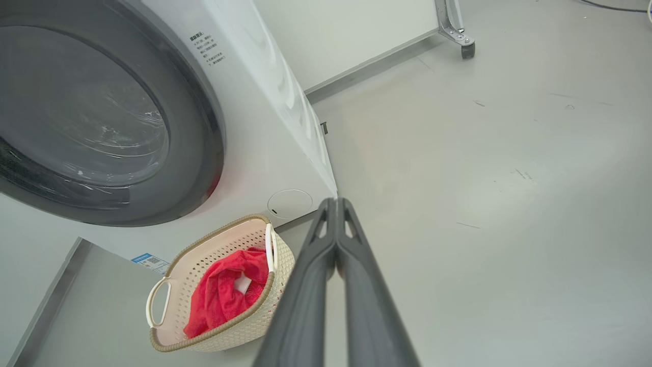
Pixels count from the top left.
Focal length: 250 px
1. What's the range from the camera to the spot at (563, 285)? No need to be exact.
approx. 35 centimetres
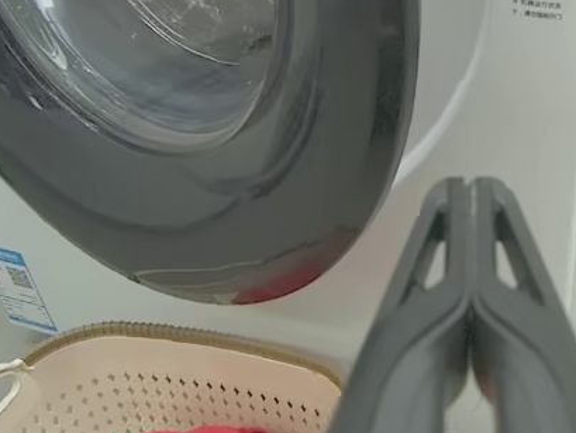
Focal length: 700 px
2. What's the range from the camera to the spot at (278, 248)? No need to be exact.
approx. 43 centimetres
